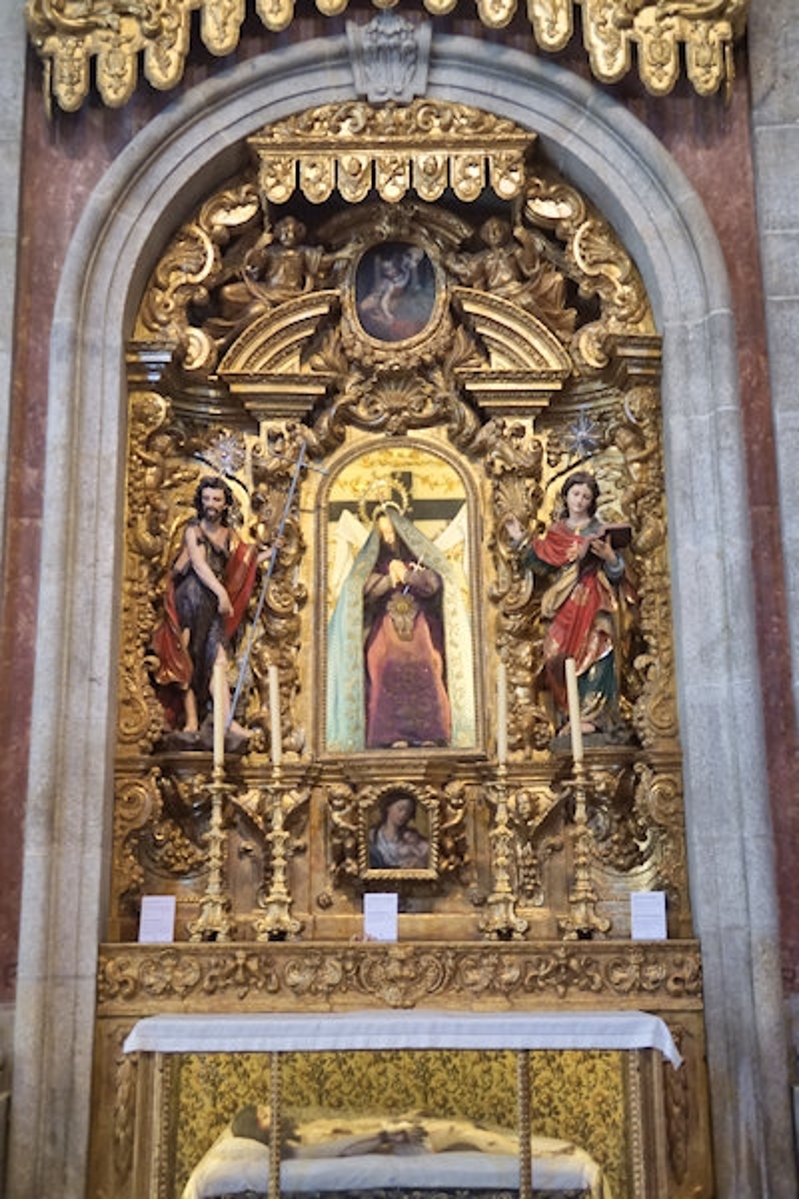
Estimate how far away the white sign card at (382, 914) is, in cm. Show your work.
Endpoints: (380, 892), (380, 943)
True span ≈ 25.7 cm
Span in pixels = 943 - 892 = 51 px
Focal length ≈ 1390 px
Distance = focal length * true span / span in pixels = 1390 * 25.7 / 51 = 700.5 cm
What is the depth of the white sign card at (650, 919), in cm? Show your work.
Endpoints: (648, 890), (648, 941)
True span ≈ 25.4 cm
Span in pixels = 941 - 890 = 51 px
Distance = focal length * true span / span in pixels = 1390 * 25.4 / 51 = 692.3 cm
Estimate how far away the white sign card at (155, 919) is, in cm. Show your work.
Endpoints: (157, 894), (157, 944)
True span ≈ 25.3 cm
Span in pixels = 944 - 894 = 50 px
Distance = focal length * true span / span in pixels = 1390 * 25.3 / 50 = 703.3 cm
